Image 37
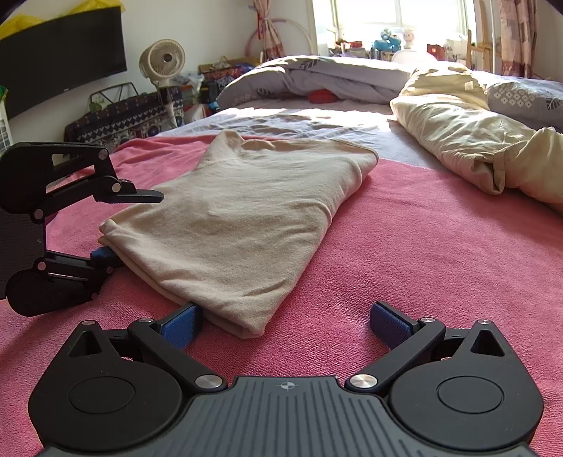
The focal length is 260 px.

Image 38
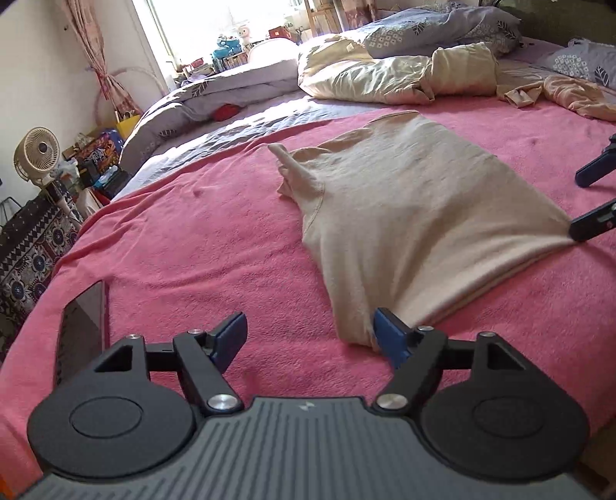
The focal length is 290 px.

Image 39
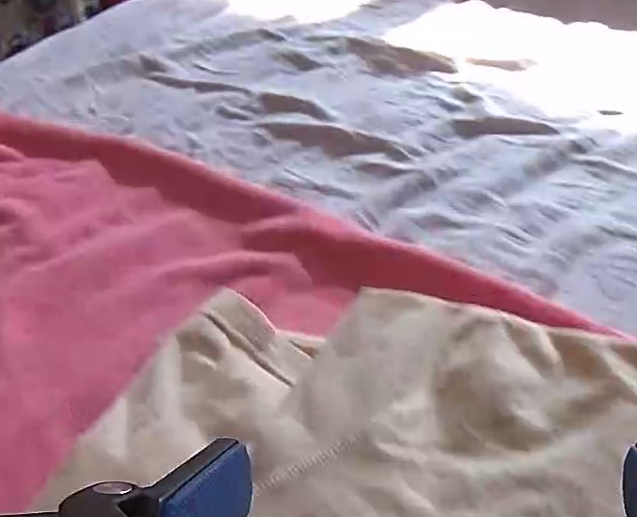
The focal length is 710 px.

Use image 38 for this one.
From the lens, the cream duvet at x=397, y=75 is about 52.6cm away.
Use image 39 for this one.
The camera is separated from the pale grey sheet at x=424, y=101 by 49.9cm.
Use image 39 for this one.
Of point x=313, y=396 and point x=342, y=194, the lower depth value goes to point x=313, y=396.
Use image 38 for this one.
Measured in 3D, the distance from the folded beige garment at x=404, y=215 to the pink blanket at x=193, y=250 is 20.7cm.
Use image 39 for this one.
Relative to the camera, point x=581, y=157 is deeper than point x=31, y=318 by 8.3cm.
